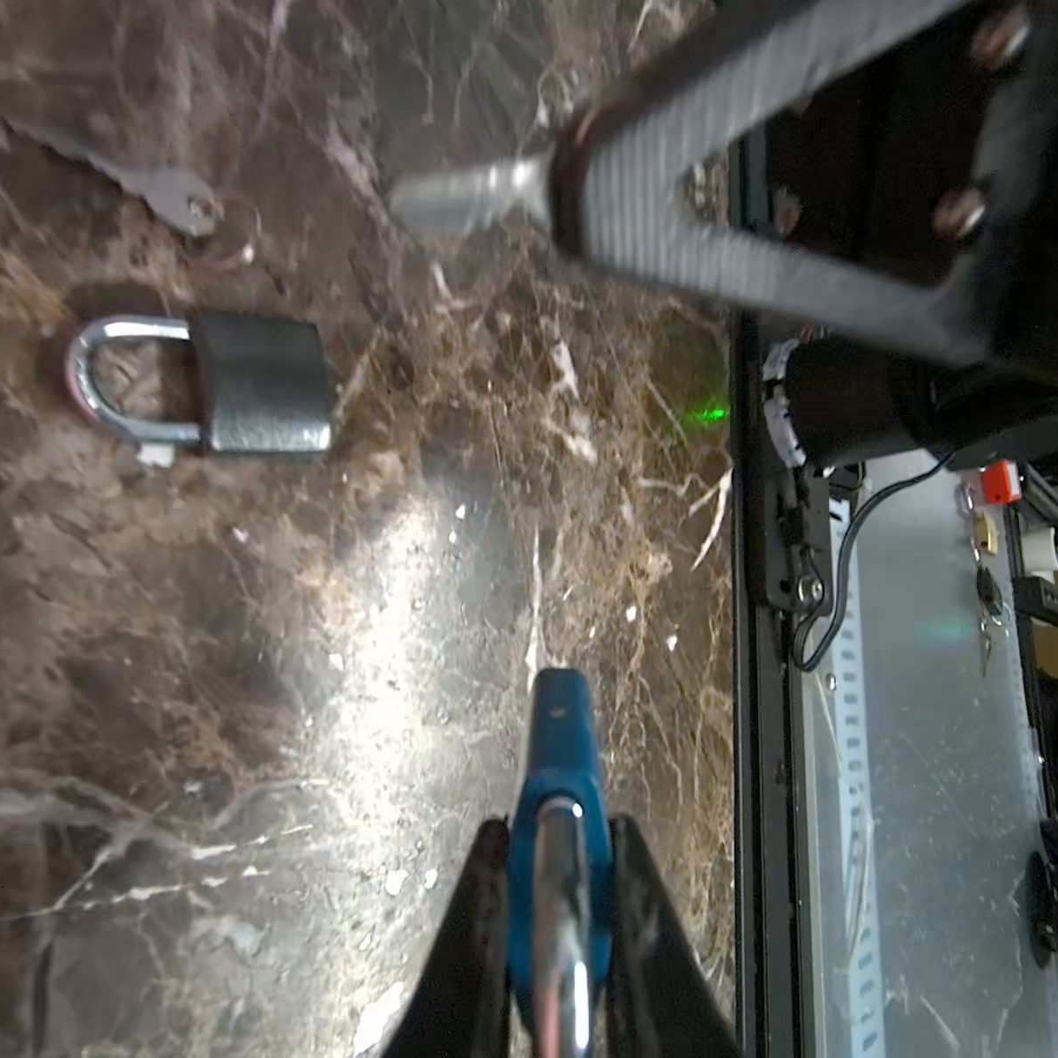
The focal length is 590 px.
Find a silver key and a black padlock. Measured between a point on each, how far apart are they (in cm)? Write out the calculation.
Silver key: at (183, 204), depth ≈ 14.1 cm
Black padlock: at (266, 387), depth ≈ 13.9 cm
Offset across the image ≈ 4.6 cm
Depth offset = 14.1 - 13.9 = 0.2 cm
Straight-line distance = √(offset across the image² + depth offset²) = √(4.6² + 0.2²) = 4.6 cm
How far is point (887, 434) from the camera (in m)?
0.26
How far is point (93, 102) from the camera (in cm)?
13.4
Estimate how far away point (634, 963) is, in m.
0.06
